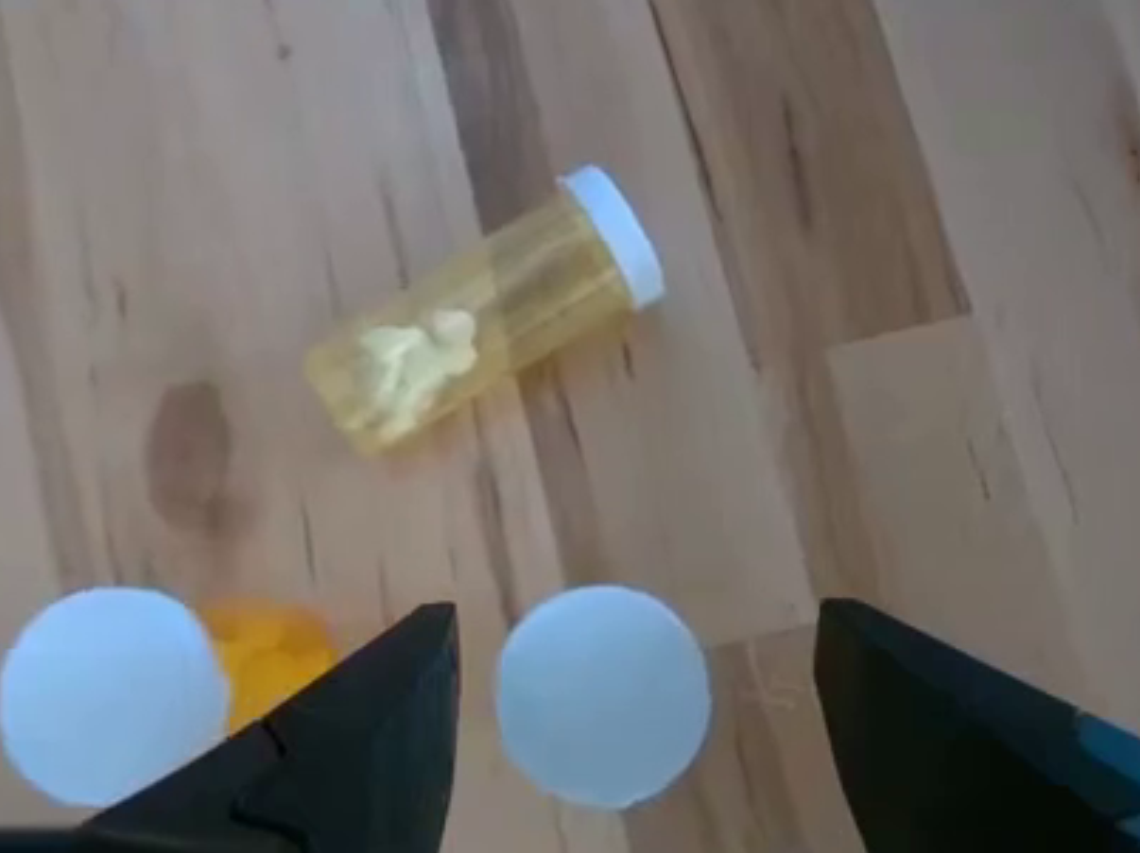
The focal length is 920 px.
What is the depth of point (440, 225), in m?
0.178
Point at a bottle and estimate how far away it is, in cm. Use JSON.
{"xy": [557, 279], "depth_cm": 17.2}
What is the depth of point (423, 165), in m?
0.180
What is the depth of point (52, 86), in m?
0.186
